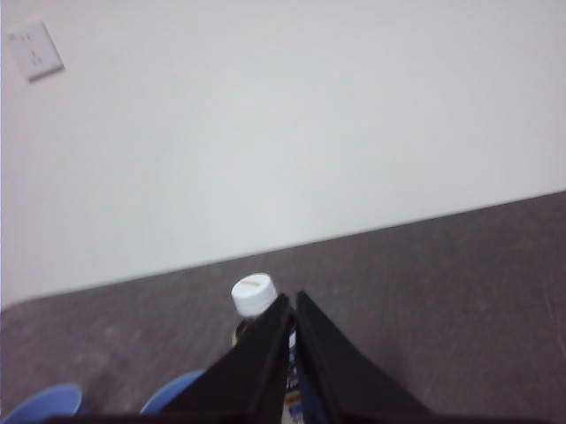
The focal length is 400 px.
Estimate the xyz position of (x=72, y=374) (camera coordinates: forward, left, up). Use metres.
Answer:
(0.612, 0.333, -0.252)

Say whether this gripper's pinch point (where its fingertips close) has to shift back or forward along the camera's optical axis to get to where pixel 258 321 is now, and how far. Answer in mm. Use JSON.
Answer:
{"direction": "back", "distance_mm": 22}

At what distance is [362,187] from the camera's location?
750 millimetres

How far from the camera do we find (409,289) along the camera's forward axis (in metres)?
0.575

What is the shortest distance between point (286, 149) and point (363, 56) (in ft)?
0.673

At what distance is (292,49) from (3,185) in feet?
2.118

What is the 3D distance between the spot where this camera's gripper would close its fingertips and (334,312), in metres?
0.471

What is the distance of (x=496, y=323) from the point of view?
18.43 inches

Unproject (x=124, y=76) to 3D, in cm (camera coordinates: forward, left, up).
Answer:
(71.3, 29.5, 24.0)

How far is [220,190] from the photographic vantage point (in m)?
0.785

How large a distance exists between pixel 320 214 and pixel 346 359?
702 mm

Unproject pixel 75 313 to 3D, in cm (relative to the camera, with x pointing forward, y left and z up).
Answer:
(80.8, 43.2, -20.7)

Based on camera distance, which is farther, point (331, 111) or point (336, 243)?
point (336, 243)

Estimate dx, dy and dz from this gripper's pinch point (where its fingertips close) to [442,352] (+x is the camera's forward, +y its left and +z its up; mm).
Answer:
(329, -171, -130)

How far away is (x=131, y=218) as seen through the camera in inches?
32.51

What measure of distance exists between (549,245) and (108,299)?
0.796 meters

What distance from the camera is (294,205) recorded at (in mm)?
781

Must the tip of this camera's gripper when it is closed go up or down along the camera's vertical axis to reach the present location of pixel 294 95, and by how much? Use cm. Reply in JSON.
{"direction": "up", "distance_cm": 23.1}

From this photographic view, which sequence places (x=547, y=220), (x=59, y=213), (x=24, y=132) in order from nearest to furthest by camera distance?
(x=547, y=220)
(x=24, y=132)
(x=59, y=213)

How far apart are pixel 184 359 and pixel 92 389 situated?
0.134 meters

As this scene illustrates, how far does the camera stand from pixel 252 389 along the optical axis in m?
0.073

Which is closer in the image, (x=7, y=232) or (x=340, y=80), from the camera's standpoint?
(x=340, y=80)

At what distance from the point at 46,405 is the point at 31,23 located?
63.4 cm

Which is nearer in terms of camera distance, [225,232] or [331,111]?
[331,111]

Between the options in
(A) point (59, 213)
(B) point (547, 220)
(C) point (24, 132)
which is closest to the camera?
(B) point (547, 220)

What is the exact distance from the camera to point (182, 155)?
2.505ft

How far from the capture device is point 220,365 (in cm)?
8.1
